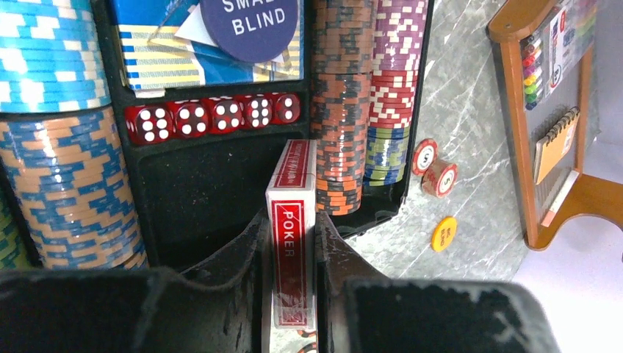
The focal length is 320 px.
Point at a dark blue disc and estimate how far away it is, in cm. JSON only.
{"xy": [250, 25], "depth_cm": 14.5}
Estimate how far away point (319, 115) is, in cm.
19.1
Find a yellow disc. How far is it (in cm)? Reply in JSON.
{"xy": [447, 228], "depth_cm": 40.8}
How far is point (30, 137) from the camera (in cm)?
10.8
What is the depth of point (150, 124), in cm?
14.5
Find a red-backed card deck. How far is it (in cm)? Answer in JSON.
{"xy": [291, 191], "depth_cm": 11.7}
